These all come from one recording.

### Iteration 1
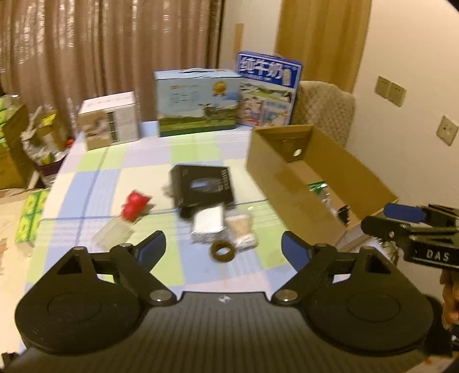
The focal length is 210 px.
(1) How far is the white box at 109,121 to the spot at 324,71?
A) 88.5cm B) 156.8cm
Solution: A)
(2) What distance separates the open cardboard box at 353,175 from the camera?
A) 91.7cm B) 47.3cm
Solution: B)

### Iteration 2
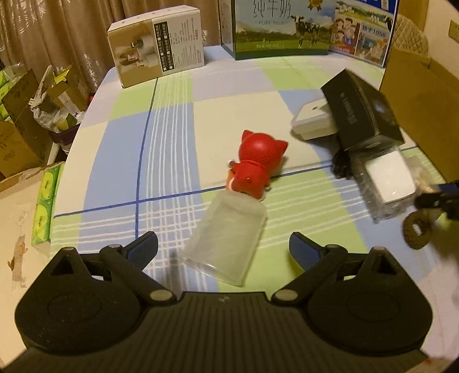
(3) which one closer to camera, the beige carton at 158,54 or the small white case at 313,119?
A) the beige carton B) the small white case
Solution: B)
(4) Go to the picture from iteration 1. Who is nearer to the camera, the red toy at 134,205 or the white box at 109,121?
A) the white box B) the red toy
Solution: B)
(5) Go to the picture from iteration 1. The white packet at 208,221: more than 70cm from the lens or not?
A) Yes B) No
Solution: B)
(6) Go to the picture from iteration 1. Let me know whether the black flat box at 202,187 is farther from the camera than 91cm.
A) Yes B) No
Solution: B)
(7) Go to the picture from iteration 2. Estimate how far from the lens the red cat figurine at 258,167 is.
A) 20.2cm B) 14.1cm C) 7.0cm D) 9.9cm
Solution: A)
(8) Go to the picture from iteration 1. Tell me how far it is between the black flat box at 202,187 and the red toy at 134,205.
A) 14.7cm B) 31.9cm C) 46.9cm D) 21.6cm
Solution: A)
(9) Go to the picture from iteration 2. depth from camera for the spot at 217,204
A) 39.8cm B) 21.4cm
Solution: B)
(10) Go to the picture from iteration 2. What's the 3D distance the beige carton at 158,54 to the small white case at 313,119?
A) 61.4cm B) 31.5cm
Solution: B)
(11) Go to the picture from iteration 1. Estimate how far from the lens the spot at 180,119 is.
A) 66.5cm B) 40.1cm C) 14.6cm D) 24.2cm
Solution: A)
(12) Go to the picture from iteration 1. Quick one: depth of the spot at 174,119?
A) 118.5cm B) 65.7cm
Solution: B)
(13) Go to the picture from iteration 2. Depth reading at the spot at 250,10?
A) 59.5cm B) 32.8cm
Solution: B)
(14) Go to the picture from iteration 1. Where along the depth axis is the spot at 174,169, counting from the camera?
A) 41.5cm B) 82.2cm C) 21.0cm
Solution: A)
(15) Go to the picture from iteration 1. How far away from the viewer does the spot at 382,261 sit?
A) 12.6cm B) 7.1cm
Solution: B)
